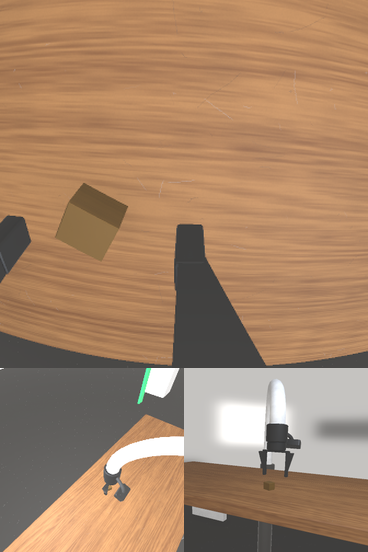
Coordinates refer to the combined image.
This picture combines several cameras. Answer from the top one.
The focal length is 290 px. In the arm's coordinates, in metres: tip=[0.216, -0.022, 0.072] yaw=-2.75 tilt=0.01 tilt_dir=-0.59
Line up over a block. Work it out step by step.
Block: at (91, 221)
Going straight down, the gripper lands at: (120, 188)
Error right in the picture ≈ -0.009 m
Error up in the picture ≈ -0.007 m
Picture right, in the arm's axes = (cos(yaw), sin(yaw)) = (cos(-2.75), sin(-2.75)) = (-0.924, -0.382)
Picture up, in the arm's axes = (-sin(yaw), cos(yaw)) = (0.382, -0.924)
Move = error right × picture right + error up × picture up = -0.009 × (-0.924, -0.382) + (-0.007) × (0.382, -0.924) = (0.006, 0.010) m
Goal = tip + move = (0.216, -0.022) + (0.006, 0.010) = (0.222, -0.012) m
Length of the move = √(0.006² + 0.010²) = 0.012 m
Lined up before moving (within 0.02 m)? 0.012 < 0.02, so yes
